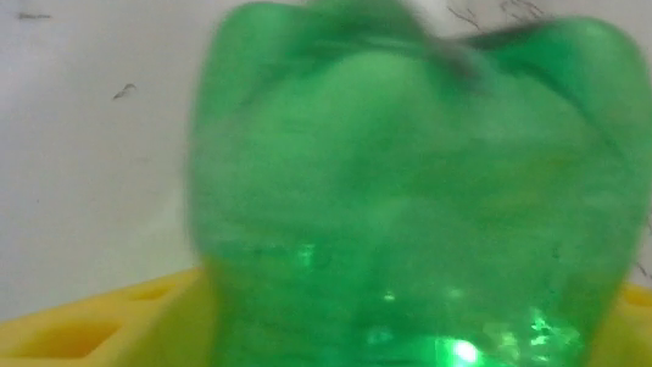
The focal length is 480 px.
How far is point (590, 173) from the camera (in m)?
0.11
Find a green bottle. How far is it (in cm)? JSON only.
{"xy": [414, 223], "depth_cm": 8.5}
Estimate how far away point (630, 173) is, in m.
0.12
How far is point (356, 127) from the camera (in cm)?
9.2
